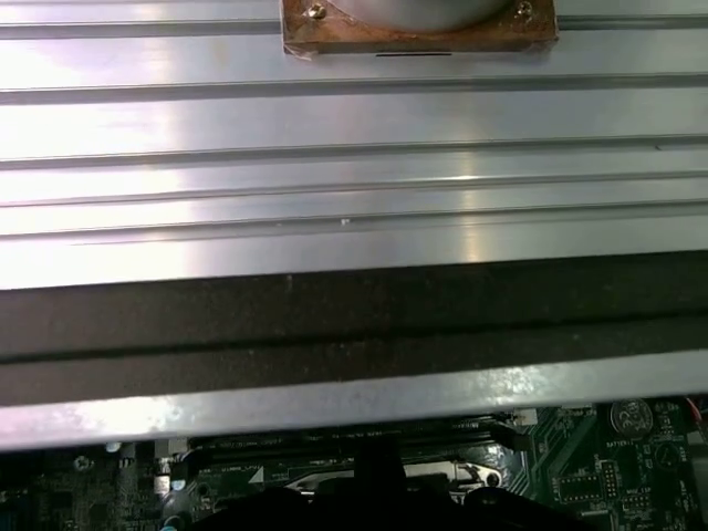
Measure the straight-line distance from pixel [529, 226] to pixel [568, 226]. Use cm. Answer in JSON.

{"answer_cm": 2.2}

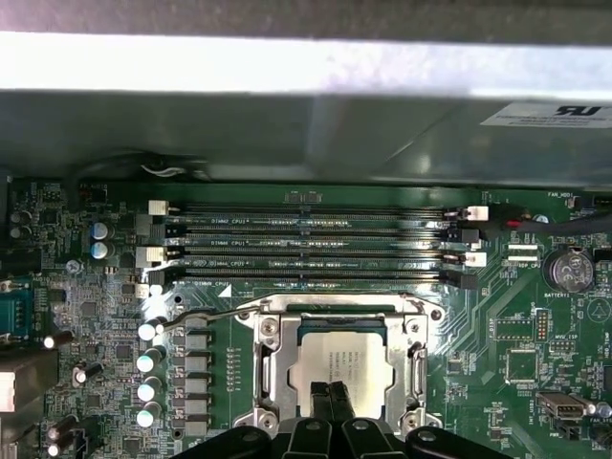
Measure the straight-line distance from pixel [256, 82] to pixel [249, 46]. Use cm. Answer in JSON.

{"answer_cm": 0.3}

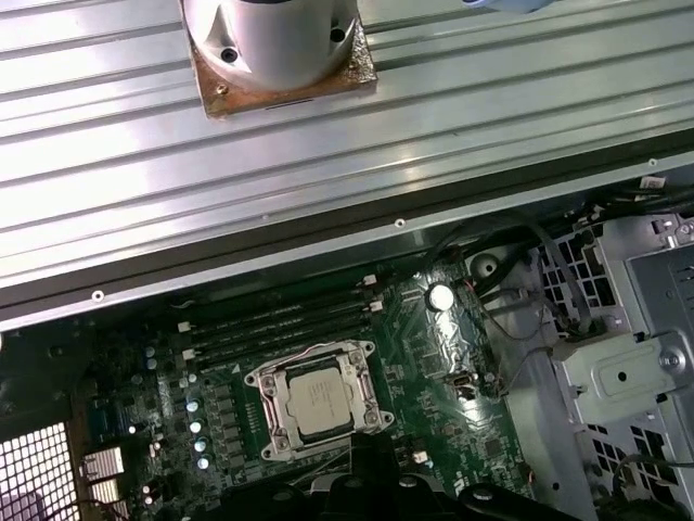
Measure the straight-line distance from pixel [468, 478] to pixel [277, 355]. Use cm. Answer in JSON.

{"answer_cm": 17.6}

